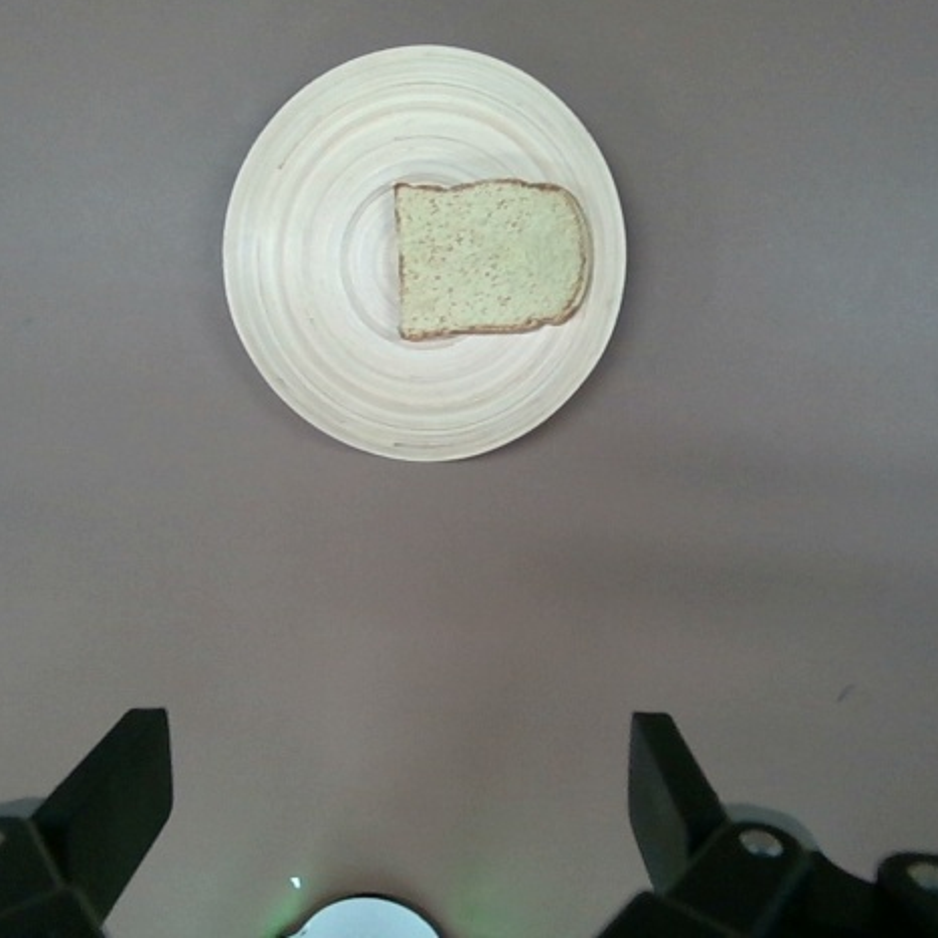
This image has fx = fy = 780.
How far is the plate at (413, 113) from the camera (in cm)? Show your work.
Physical size ≈ 30.3 cm
Edges: (281, 396), (569, 109)
Apparent size = √((569 - 281)² + (396 - 109)²) = 407 px
Distance from the camera = focal length · physical size / apparent size = 780 · 30.3 / 407 = 58.1 cm
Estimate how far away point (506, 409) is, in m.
0.602
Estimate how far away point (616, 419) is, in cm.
63.2
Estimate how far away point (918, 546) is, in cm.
63.7
